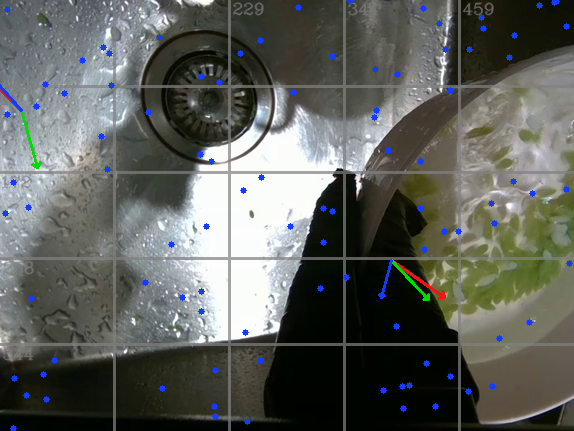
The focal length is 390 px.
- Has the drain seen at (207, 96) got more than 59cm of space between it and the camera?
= No.
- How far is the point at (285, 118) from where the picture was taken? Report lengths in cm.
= 38
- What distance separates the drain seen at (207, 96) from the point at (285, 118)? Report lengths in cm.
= 7
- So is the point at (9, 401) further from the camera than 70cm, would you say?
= No.
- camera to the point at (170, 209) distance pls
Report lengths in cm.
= 40
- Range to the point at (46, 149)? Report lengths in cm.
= 36
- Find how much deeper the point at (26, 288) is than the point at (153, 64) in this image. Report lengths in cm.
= 6
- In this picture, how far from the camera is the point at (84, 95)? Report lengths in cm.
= 35
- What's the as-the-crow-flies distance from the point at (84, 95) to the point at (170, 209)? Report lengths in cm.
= 12
